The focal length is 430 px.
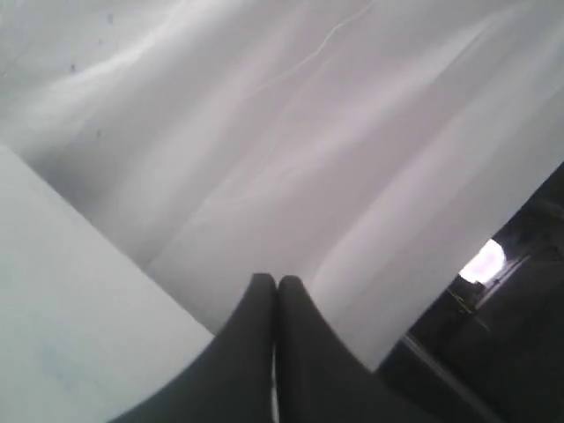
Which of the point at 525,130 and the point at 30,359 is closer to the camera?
the point at 30,359

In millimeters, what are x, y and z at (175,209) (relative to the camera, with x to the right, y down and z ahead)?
(-187, 32, 773)

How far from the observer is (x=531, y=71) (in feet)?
2.497

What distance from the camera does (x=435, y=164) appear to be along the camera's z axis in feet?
2.552

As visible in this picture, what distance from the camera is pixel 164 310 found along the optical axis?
722 mm

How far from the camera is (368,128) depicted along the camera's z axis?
2.483 feet

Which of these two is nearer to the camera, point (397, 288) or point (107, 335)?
point (107, 335)

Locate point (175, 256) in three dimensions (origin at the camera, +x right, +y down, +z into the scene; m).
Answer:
(-0.190, 0.117, 0.788)

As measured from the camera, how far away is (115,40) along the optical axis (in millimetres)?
734

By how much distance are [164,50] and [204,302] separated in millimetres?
450

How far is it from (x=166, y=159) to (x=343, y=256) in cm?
36.0

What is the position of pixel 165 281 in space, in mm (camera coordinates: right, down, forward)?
(-211, 165, 797)

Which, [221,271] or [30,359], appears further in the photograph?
[221,271]

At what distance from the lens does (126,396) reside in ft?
1.699

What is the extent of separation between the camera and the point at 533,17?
0.744 meters

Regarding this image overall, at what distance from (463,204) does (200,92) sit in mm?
510

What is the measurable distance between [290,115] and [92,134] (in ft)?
1.127

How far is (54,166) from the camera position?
76.3 cm

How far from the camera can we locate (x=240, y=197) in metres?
0.771

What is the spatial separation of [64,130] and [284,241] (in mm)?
426

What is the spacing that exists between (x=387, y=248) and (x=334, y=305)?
14.2cm
